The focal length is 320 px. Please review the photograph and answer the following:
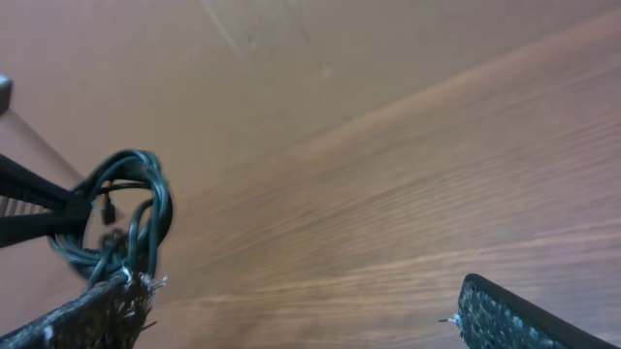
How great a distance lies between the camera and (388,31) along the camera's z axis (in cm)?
53.2

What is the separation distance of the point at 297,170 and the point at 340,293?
0.305 meters

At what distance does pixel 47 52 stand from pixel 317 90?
631 mm

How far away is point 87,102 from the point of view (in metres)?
0.768

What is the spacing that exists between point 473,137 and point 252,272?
33.0 cm

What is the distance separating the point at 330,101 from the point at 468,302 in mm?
568

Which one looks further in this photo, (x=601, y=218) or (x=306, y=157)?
(x=306, y=157)

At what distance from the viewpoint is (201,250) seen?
54.4cm

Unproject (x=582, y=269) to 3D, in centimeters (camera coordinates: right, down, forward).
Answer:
(19.1, 6.7, 21.7)

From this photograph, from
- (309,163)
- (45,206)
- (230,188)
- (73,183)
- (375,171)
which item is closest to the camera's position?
(45,206)

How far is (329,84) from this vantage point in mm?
609

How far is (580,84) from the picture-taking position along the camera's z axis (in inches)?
14.02

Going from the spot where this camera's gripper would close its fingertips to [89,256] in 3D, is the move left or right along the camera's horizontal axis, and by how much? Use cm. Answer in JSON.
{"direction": "left", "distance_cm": 15.0}

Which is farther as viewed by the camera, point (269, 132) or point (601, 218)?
point (269, 132)

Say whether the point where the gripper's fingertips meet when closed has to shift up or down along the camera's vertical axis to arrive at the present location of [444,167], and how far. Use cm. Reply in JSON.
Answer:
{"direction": "up", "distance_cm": 4.2}

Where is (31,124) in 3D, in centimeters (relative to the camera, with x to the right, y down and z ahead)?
(-76.6, -13.4, 86.5)

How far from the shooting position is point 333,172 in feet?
1.666

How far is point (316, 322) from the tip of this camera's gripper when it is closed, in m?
0.234

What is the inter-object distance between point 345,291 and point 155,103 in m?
0.631

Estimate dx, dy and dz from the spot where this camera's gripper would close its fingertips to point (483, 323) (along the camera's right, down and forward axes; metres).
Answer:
(0.047, 0.005, -0.012)

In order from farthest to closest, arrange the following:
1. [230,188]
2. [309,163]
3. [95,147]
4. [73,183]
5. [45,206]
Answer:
[73,183] → [95,147] → [230,188] → [309,163] → [45,206]

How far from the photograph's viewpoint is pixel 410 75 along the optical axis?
0.565 meters

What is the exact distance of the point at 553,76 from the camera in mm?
394

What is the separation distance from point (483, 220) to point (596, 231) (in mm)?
77

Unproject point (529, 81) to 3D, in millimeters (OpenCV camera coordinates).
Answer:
(293, -120, 412)

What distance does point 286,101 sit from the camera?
2.131ft

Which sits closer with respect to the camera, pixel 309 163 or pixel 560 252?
pixel 560 252
